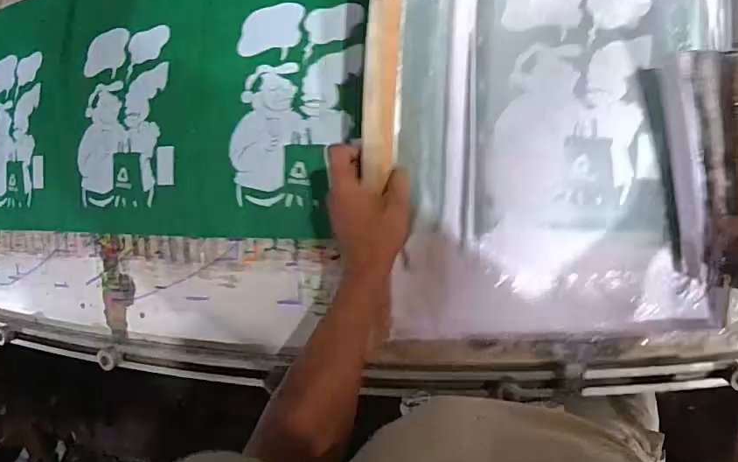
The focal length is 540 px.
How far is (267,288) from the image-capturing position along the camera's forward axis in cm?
69.6

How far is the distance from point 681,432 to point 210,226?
145.0cm

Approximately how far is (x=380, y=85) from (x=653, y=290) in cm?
39.5

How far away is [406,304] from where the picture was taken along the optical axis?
61.8cm

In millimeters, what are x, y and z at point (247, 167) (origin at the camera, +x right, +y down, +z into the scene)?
(-161, -79, 687)

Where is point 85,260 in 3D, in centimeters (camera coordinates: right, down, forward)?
(-46.2, 4.8, 77.2)

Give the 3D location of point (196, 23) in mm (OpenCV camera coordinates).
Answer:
(-257, -275, 687)

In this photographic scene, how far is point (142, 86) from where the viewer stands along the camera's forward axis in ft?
2.34

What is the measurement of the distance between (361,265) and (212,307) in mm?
313

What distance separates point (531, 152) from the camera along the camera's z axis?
56.8cm

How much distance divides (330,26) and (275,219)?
0.818 ft

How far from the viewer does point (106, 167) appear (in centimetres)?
73.8

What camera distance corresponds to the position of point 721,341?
1.775ft

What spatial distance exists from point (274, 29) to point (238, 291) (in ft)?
1.12

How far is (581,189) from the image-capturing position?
0.57m

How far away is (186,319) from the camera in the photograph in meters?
0.74

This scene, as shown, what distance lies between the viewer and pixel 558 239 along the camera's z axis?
57.8 cm
